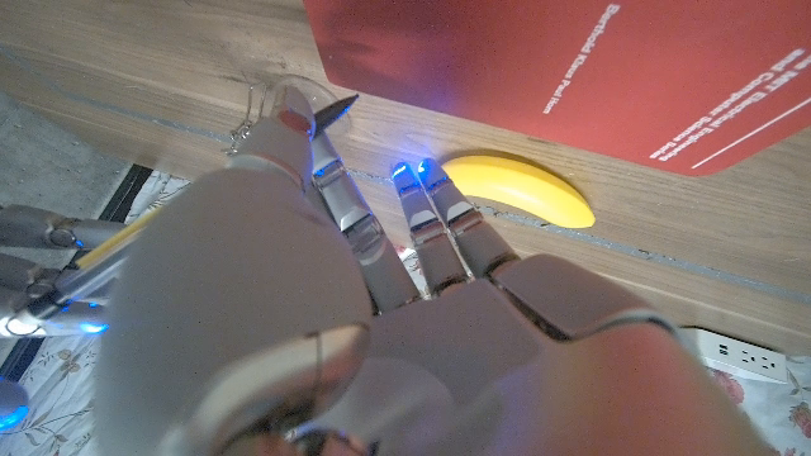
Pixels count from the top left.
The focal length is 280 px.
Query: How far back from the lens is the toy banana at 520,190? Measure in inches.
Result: 9.8 inches.
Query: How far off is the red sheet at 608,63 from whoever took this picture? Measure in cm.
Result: 12.5 centimeters.
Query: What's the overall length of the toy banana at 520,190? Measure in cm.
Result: 14.1 centimeters.
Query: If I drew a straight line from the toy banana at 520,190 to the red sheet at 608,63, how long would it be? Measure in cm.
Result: 12.9 centimeters.
